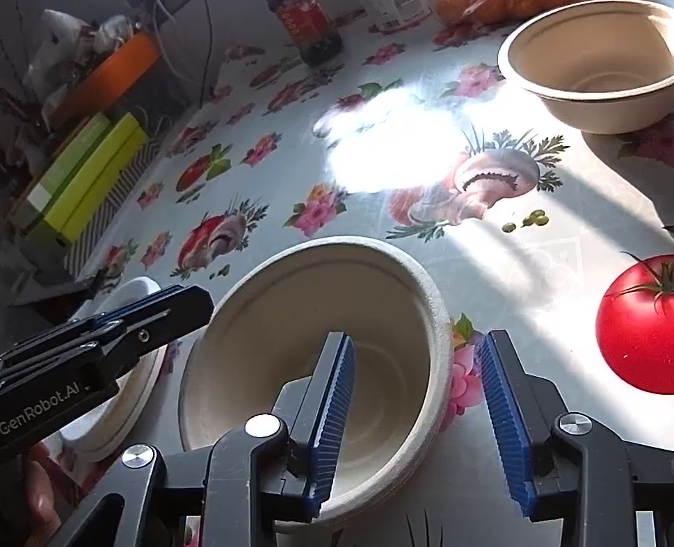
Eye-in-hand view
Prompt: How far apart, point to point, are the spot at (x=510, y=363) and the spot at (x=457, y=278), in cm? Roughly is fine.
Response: 12

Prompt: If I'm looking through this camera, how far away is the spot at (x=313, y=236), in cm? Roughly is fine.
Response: 31

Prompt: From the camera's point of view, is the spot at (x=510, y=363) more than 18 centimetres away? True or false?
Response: False.

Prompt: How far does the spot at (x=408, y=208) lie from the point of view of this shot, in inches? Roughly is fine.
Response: 11

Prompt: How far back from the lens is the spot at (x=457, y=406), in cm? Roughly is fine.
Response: 18

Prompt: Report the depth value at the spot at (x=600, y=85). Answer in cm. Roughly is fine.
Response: 23

